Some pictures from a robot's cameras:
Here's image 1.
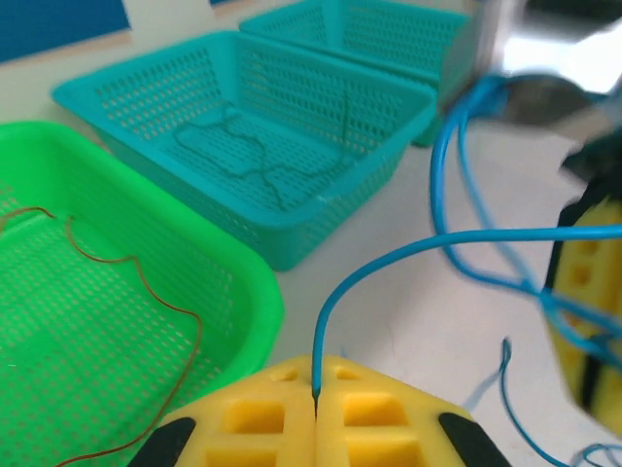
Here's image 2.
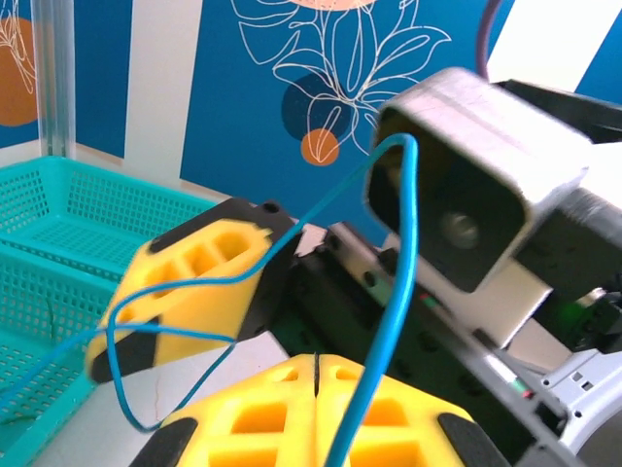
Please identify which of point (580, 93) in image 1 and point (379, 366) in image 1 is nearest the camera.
Point (580, 93) in image 1.

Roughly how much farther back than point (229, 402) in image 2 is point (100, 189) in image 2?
60.6 centimetres.

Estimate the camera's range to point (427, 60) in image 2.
53.2 centimetres.

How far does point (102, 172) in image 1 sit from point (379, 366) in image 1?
27.7 centimetres.

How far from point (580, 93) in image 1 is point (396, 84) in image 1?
33.1 centimetres.

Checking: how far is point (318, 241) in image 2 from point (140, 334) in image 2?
56.8 centimetres.

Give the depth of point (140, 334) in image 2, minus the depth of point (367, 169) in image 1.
-18.9 centimetres.

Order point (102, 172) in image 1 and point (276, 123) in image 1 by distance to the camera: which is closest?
Point (102, 172) in image 1.

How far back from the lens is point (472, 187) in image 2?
8.6 centimetres.

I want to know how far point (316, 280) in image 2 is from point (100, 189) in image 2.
65.4 centimetres.

